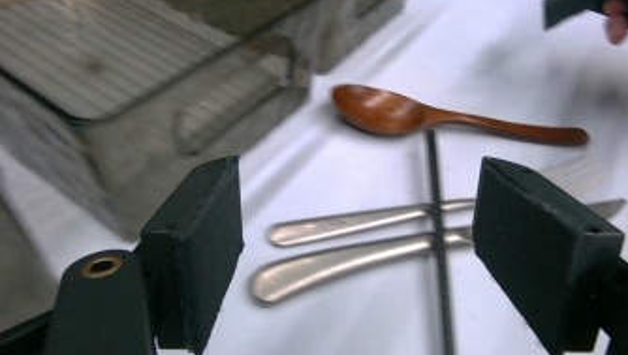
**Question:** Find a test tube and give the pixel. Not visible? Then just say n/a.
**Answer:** n/a

**Question:** Under 9.8 cm from the camera, pixel (175, 119)?
**Answer:** no

**Question:** Point to a fork handle, then give the depth in centimetres. Not visible? Then just say n/a.
**Answer:** (348, 222), 21.2 cm

**Question:** From where the camera is, is pixel (8, 158) the more distant one compared to pixel (553, 196)?
**Answer:** yes

